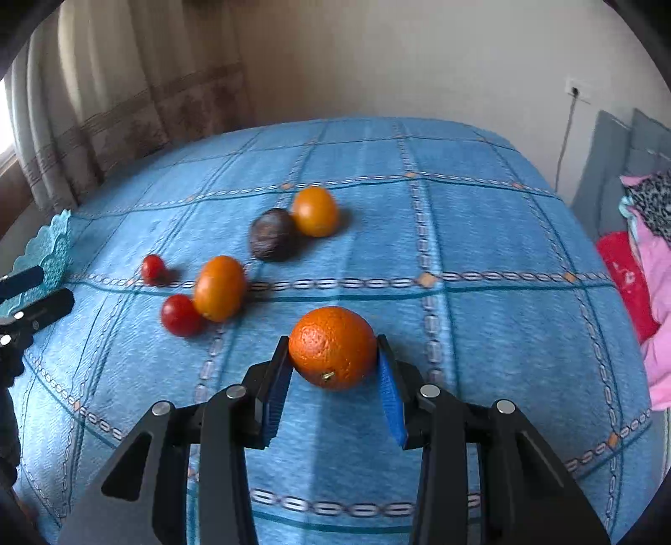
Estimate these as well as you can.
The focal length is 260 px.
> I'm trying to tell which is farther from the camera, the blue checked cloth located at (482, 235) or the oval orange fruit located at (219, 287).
blue checked cloth
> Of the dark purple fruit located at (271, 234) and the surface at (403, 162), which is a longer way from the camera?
surface at (403, 162)
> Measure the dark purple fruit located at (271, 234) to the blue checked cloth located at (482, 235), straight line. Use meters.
0.158
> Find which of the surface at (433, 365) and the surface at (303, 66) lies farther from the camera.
surface at (303, 66)
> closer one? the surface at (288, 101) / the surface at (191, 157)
surface at (191, 157)
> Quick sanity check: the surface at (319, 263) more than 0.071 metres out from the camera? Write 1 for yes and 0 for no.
1
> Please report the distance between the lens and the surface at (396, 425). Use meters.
0.069
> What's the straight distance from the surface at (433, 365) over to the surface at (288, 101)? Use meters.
1.148
